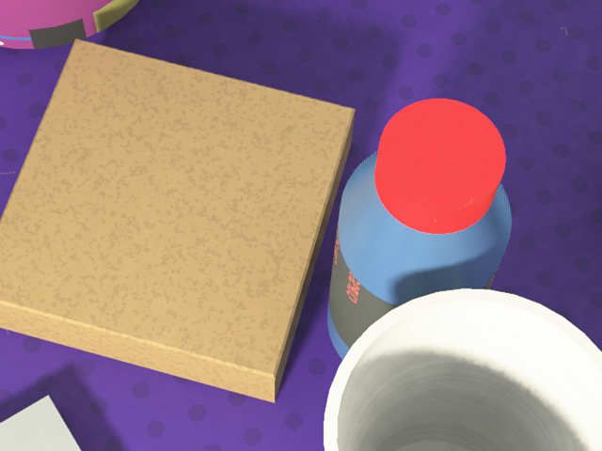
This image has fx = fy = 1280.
Query: Work out which of the spot at pixel column 231, row 229 and the bottle at column 419, row 216 is closer to the camera.
Result: bottle at column 419, row 216
Query: Estimate depth: the box at column 171, row 218. In centimeters, please. Leave out the unit.
Result: 38.8
Query: depth from camera for the spot at pixel column 206, row 176
In centimeters, please. Leave out the unit.
Result: 39.4
Query: What's the z-distance of the spot at pixel column 334, row 215 from the camera? In centimeters, please. Leave out the unit.
Result: 41.8
Query: What's the distance from my viewpoint to the spot at pixel column 279, row 383? In centimeters, please. Leave out the unit.
Result: 39.1
Query: How much distance separates the camera from the spot at pixel column 516, row 412? In centimeters, please. Leave out the unit.
Result: 34.7
Query: If you stretched a string from the box at column 171, row 218 straight to the bottle at column 419, row 216, how long would it be? In centimeters, please. Leave out the unit.
Result: 10.9
Query: Do you think the spot at pixel column 486, row 262 or the spot at pixel column 165, row 85 is closer to the camera?
Result: spot at pixel column 486, row 262
